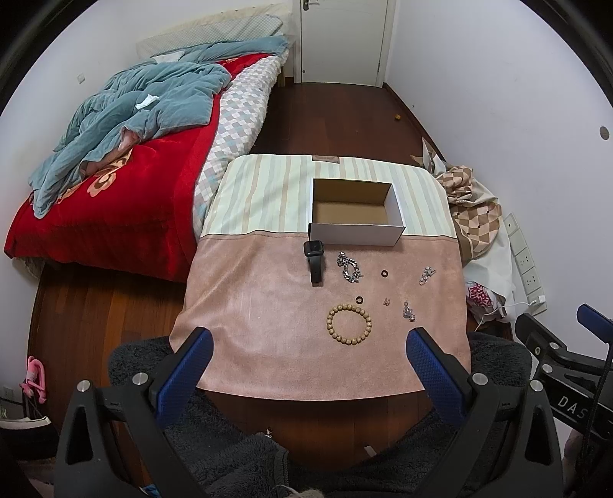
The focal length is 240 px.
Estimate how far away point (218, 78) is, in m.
0.724
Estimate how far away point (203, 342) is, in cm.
10.1
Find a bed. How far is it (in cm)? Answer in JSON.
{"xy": [127, 184], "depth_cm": 49.5}
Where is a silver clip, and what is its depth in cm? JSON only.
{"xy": [426, 275], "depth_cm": 44.0}
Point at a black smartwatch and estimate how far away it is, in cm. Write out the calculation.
Location: (314, 261)
Edges: (313, 240), (317, 285)
Size in the image = sqrt((317 - 313)^2 + (285 - 240)^2) = 45 px
Actual size: about 8.1 cm
Distance from the camera = focal length * actual size / size in the image = 240 * 8.1 / 45 = 43.2 cm
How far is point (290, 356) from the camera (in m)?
0.368
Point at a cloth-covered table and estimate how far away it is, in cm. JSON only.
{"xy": [245, 306], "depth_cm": 40.6}
